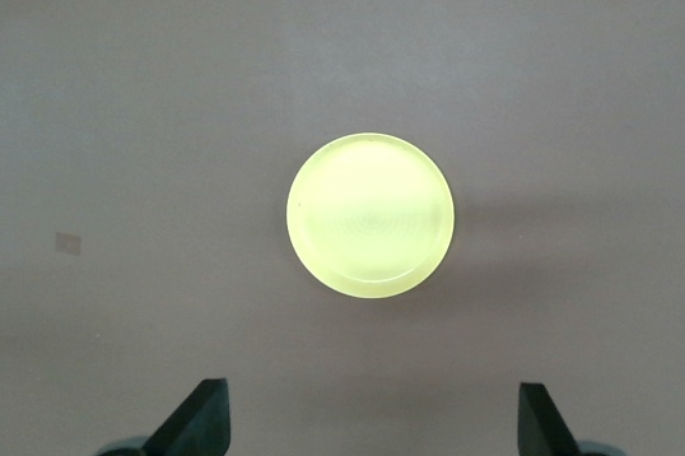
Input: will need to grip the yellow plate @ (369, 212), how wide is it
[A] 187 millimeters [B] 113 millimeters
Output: [A]
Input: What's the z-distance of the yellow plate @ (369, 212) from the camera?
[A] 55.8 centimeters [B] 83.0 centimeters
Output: [A]
